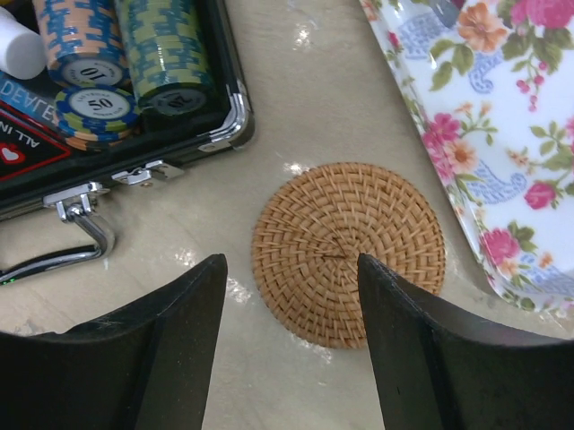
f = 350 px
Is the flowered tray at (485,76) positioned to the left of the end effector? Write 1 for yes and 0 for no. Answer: 0
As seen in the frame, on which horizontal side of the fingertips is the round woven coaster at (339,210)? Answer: right
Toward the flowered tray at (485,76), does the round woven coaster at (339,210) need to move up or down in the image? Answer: up
